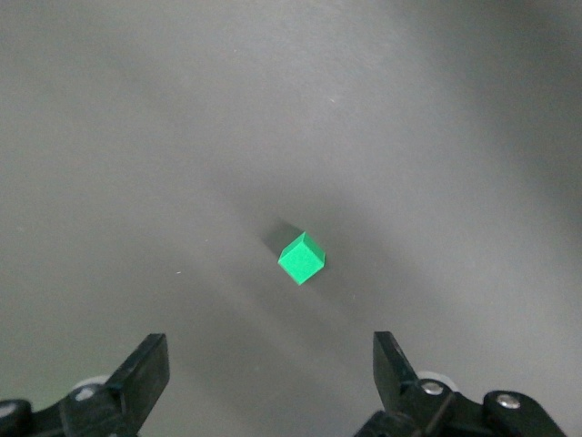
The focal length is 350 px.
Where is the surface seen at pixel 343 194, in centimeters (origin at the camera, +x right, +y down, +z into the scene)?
(5.3, -3.0, 37.9)

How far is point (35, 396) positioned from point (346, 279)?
1.582 ft

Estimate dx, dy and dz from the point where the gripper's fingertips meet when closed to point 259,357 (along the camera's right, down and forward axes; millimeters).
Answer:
(-33, 109, 282)

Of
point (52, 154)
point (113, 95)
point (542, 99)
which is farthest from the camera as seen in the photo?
point (52, 154)

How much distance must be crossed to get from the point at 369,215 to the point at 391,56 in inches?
6.23

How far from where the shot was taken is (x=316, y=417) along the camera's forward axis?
46.2 cm

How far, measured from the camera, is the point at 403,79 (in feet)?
1.12

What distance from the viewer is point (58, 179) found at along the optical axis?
16.14 inches

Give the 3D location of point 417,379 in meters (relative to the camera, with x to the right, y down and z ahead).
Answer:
(0.040, 0.050, 0.113)

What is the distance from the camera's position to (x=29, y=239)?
1.431 feet

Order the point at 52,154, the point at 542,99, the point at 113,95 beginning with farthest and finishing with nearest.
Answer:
the point at 52,154 → the point at 113,95 → the point at 542,99

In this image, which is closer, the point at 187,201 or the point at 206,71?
the point at 206,71

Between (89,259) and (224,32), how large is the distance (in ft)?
1.02

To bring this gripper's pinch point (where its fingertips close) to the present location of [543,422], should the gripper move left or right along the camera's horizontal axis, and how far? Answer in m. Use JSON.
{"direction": "right", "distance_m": 0.074}

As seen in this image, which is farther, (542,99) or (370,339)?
(370,339)

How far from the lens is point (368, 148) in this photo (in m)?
0.36

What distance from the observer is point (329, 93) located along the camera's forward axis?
0.35 meters

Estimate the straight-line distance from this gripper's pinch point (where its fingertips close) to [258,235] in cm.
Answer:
24.5

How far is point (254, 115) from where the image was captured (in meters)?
0.37

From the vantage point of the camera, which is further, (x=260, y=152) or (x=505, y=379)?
(x=505, y=379)

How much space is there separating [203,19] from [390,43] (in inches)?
7.26

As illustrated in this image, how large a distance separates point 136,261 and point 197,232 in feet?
0.29

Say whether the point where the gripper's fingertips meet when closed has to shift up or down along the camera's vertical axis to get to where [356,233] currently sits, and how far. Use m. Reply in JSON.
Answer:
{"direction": "up", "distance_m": 0.050}

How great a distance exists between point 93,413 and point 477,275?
0.39 metres

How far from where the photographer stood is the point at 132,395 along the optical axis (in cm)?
11.8

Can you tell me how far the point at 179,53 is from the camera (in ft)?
1.17

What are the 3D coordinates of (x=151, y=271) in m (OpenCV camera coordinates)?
(-0.174, 0.060, 0.430)
